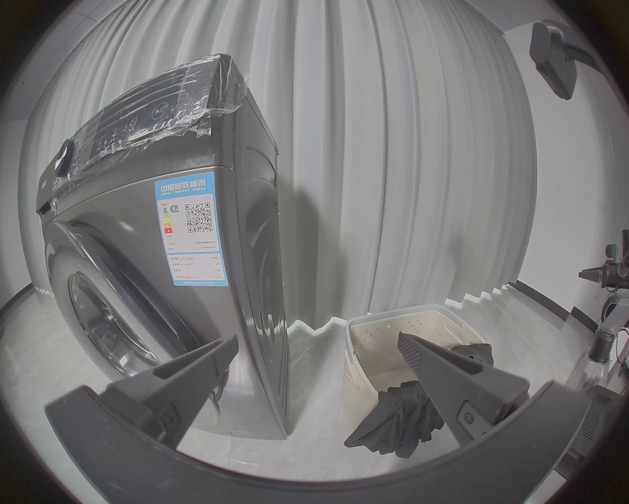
[INFO] the spot at column 274, row 220 z distance from camera: 42.8cm
[INFO] est. distance the machine at pixel column 196, row 262 to the spot at column 248, row 388: 22.9cm
[INFO] shallower of the spot at column 365, row 280 and the machine at pixel column 196, row 262: the machine at pixel column 196, row 262
[INFO] depth reading for the spot at column 299, row 221: 72.4cm
[INFO] d(the spot at column 299, row 221, the spot at column 365, row 280): 41.5cm
[INFO] lens-to-spot at column 341, row 235 distance: 78.7cm
[INFO] farther object (the spot at column 353, row 249 | the spot at column 248, row 388): the spot at column 353, row 249
